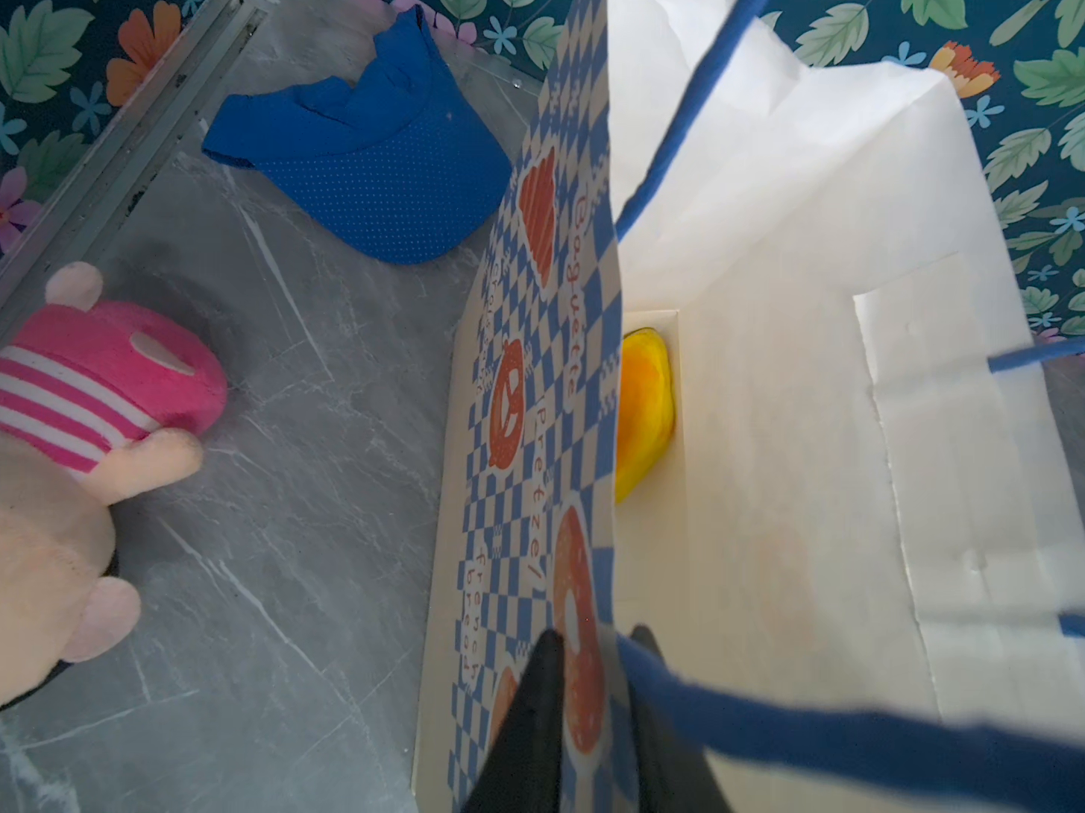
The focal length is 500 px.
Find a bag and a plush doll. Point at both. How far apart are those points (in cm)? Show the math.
Bag: pixel (833, 538), depth ≈ 20.4 cm
Plush doll: pixel (77, 419), depth ≈ 23.0 cm
Gap across the image ≈ 33.9 cm
Depth gap = 23.0 - 20.4 = 2.6 cm
Total distance = √(gap across the image² + depth gap²) = √(33.9² + 2.6²) = 34.0 cm
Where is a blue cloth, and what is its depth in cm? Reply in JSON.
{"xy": [381, 153], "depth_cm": 35.7}
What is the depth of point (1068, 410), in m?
0.638
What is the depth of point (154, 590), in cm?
27.2
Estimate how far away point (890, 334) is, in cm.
19.2
